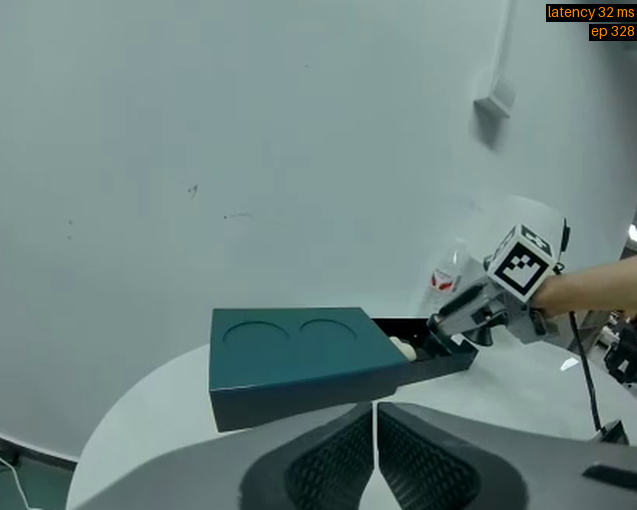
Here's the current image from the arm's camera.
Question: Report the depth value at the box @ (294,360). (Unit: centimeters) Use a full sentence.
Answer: Judging by eye, the box @ (294,360) is 25.0 centimeters from the camera.

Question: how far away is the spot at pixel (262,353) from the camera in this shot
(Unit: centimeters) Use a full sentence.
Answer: The spot at pixel (262,353) has a depth from the camera of 25.4 centimeters.

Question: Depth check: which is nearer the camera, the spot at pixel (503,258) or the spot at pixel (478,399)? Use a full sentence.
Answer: Out of the spot at pixel (503,258) and the spot at pixel (478,399), closest to the camera is the spot at pixel (503,258).

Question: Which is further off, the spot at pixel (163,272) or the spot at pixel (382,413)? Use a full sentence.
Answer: Of the spot at pixel (163,272) and the spot at pixel (382,413), the more distant from the viewpoint is the spot at pixel (163,272).

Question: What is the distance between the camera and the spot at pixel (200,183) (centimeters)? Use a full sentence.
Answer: From the viewpoint of this photo, the spot at pixel (200,183) is 37.5 centimeters away.

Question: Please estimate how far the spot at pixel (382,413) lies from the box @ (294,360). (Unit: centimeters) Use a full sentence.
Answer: Measured in 3D, the distance from the spot at pixel (382,413) to the box @ (294,360) is 18.1 centimeters.

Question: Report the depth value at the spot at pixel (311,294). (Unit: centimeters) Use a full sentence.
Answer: The range from the camera to the spot at pixel (311,294) is 47.0 centimeters.

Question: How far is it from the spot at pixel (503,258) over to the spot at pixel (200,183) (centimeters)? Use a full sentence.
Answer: The distance of the spot at pixel (503,258) from the spot at pixel (200,183) is about 45.5 centimeters.

